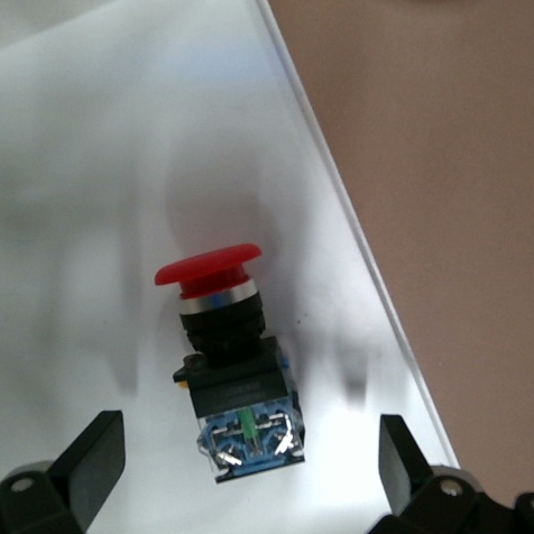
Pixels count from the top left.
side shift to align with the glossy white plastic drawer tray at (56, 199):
8.6 centimetres to the left.
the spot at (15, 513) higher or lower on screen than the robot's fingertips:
Lower.
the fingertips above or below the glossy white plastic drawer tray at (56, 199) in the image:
Below.
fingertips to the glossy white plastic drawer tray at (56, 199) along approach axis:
3.2 centimetres.
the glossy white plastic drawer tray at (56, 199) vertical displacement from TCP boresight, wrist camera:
8.6 centimetres up.
